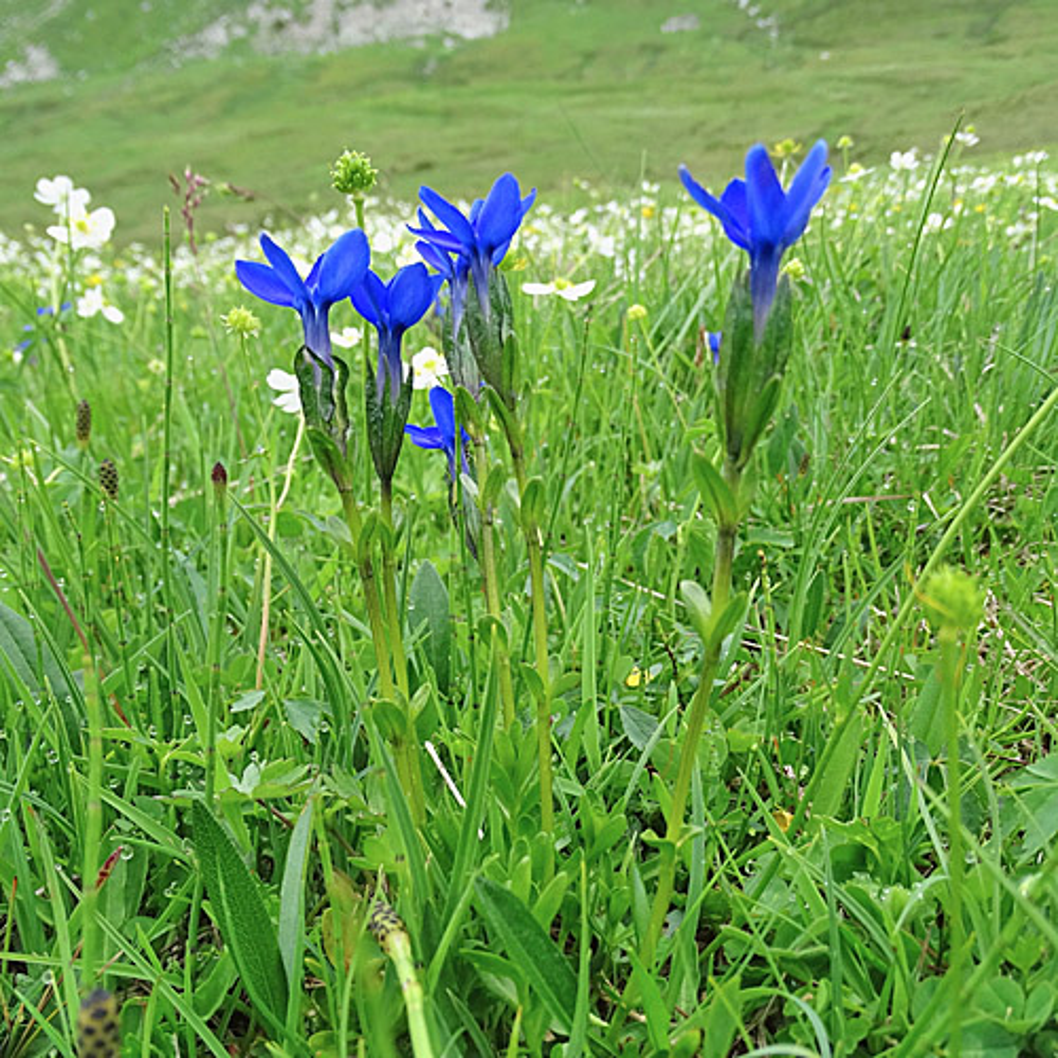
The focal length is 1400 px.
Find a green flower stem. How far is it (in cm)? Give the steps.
Pixel: (168, 479)
Edges: (168, 208), (168, 733)
Apparent size = 733 - 208 = 525 px
Actual size: about 9.9 cm
Distance from the camera = focal length * actual size / apparent size = 1400 * 9.9 / 525 = 26.4 cm
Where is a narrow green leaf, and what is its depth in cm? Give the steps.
Pixel: (295, 894)
Edges: (293, 993), (309, 798)
Apparent size = sqrt((309 - 293)^2 + (993 - 798)^2) = 196 px
Actual size: about 2.9 cm
Distance from the camera = focal length * actual size / apparent size = 1400 * 2.9 / 196 = 20.7 cm
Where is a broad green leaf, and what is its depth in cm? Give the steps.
Pixel: (242, 917)
Edges: (197, 803), (280, 1031)
Apparent size = sqrt((280 - 197)^2 + (1031 - 803)^2) = 243 px
Actual size: about 3.6 cm
Distance from the camera = focal length * actual size / apparent size = 1400 * 3.6 / 243 = 20.7 cm
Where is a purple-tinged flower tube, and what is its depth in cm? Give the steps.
Pixel: (764, 216)
Edges: (756, 337), (767, 151)
Apparent size = sqrt((767 - 756)^2 + (337 - 151)^2) = 186 px
Actual size: about 2.3 cm
Distance from the camera = focal length * actual size / apparent size = 1400 * 2.3 / 186 = 17.3 cm
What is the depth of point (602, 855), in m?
0.22
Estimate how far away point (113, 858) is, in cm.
23.0
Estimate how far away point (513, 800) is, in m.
0.23
